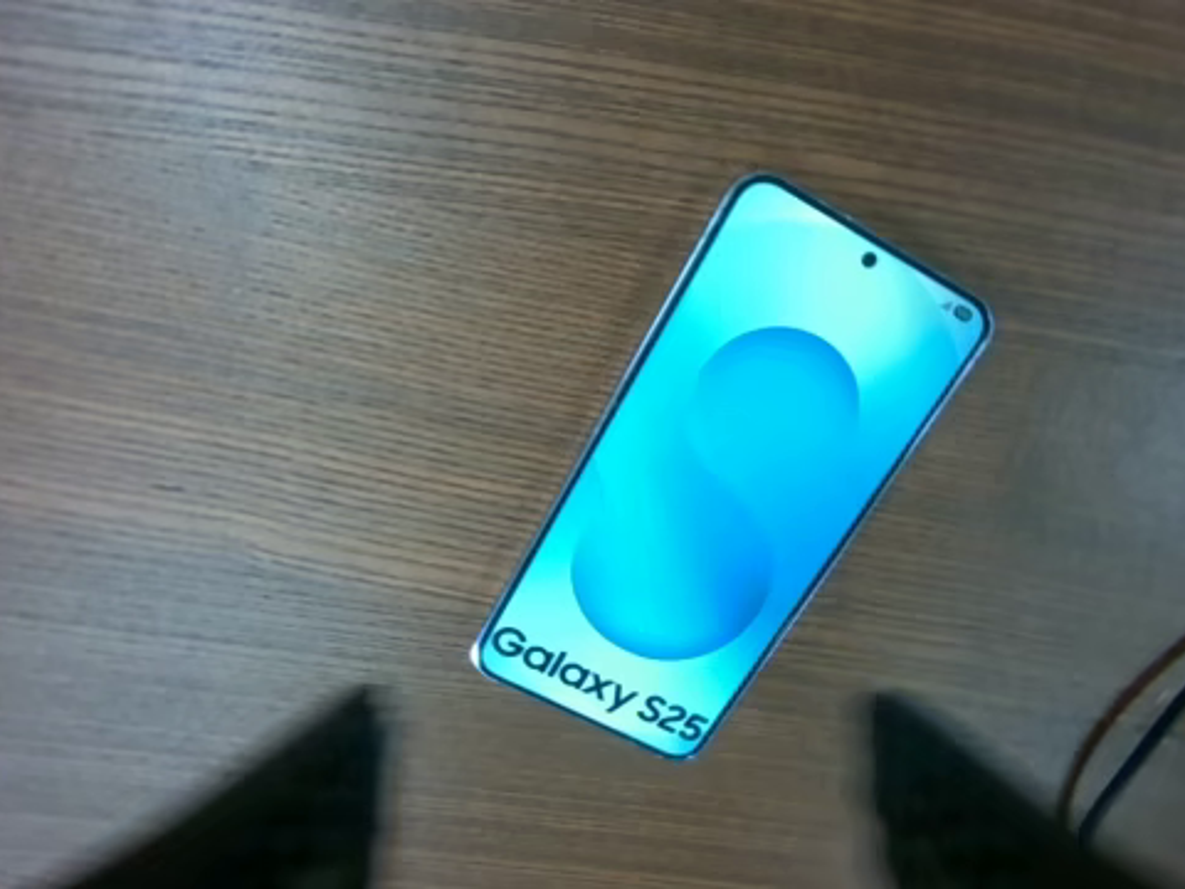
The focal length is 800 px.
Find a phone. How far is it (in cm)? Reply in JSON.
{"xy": [813, 346], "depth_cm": 19.4}
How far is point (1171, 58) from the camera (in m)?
0.182
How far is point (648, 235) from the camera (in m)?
0.190
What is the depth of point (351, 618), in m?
0.220
